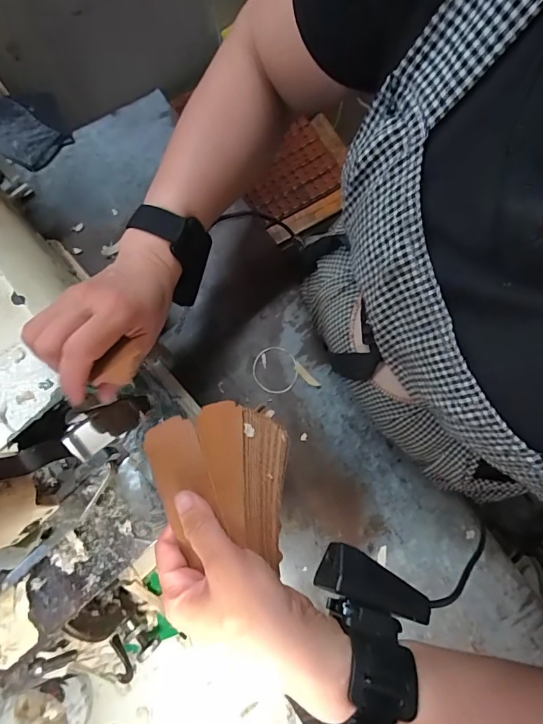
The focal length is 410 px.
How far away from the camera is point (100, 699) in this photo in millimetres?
385

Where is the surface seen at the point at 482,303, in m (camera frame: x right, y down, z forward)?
(0.101, -0.028, 0.197)

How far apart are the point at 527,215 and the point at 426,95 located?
0.075 metres

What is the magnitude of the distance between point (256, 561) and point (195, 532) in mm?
40

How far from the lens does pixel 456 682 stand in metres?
0.215

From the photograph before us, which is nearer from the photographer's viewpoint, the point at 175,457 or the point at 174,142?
the point at 175,457

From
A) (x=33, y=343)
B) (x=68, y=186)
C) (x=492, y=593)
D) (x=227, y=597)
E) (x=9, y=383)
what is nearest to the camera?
(x=227, y=597)

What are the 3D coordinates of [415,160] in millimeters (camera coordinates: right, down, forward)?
(71, -99, 206)

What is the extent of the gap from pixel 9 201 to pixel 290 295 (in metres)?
0.306

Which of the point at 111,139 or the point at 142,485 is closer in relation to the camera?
the point at 142,485

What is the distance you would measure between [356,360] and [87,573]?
0.828ft

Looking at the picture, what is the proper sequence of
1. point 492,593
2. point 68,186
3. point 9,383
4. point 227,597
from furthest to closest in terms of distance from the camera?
point 68,186, point 492,593, point 9,383, point 227,597

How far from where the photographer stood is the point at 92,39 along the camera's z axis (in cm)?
61.7

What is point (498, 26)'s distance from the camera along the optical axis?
17.3 centimetres

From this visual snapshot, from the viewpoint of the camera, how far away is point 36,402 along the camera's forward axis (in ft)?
1.027

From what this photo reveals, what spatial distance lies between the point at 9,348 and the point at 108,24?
562mm

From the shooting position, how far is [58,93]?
64.6 cm

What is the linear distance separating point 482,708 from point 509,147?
27.0 centimetres

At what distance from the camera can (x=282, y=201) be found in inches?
27.35

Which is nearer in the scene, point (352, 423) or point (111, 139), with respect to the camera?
point (352, 423)

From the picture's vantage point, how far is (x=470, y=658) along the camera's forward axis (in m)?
0.233

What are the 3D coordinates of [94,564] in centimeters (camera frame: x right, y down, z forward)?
(-12.5, 14.3, 29.0)

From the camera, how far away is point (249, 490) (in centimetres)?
25.9
